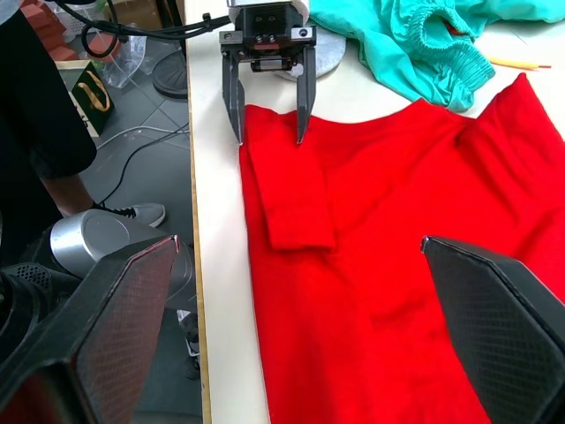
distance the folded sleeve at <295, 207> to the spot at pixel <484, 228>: 142mm
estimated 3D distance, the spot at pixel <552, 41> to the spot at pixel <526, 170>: 240mm
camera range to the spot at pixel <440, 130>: 325mm
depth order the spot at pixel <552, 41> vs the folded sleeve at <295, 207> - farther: The spot at pixel <552, 41>
